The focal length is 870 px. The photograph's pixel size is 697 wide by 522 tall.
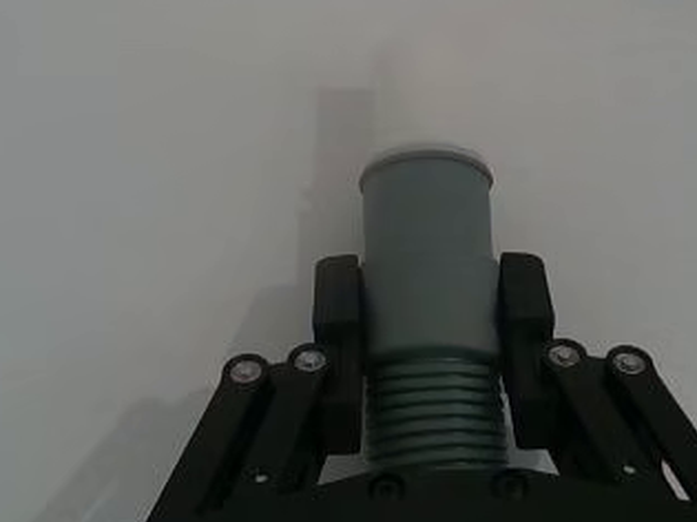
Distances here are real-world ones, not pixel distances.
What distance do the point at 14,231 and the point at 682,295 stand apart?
151 mm

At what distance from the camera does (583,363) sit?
14.3 centimetres

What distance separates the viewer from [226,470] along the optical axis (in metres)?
0.128

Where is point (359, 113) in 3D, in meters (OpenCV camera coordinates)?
(0.003, -0.036, 0.214)

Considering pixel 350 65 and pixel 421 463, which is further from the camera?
pixel 350 65

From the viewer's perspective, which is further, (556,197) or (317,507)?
(556,197)

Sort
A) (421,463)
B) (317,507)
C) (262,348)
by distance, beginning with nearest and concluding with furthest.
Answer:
(317,507)
(421,463)
(262,348)

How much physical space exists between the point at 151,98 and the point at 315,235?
0.055m

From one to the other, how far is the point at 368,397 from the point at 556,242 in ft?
0.226

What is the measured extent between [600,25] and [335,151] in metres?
0.079

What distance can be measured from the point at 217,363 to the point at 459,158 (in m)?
0.068

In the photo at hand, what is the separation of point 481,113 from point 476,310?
0.076 metres

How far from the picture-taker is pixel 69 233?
201 mm

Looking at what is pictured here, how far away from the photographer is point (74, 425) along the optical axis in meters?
0.183

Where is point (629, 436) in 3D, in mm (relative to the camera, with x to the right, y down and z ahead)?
(41, 25, 126)

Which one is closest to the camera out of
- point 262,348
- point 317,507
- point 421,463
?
point 317,507

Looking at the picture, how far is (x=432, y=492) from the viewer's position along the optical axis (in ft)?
0.346

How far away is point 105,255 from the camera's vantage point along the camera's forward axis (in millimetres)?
199

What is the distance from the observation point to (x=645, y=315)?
19.0cm

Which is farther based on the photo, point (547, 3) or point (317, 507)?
point (547, 3)

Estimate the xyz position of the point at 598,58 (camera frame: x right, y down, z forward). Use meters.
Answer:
(0.064, -0.052, 0.217)

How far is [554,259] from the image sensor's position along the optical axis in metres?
0.196

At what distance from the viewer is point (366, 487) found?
10.8cm
